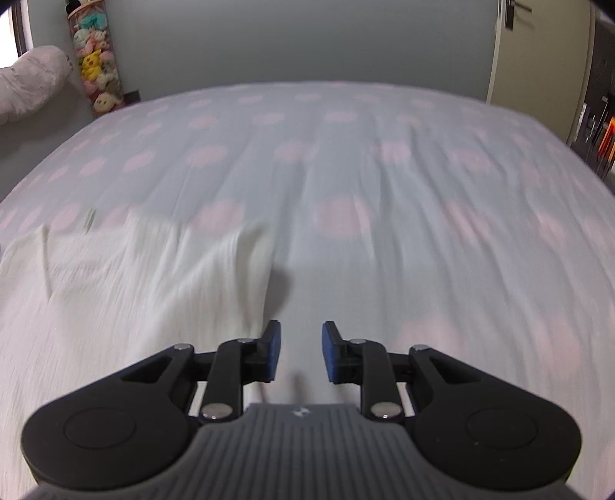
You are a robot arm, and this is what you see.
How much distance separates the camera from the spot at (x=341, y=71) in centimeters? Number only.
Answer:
130.0
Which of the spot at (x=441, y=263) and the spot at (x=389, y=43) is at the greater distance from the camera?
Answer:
spot at (x=389, y=43)
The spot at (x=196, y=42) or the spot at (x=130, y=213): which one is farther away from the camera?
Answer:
spot at (x=196, y=42)
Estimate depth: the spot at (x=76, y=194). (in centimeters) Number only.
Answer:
41.7
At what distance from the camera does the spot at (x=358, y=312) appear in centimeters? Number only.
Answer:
24.3
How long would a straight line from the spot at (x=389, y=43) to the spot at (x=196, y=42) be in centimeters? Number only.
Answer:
108.7
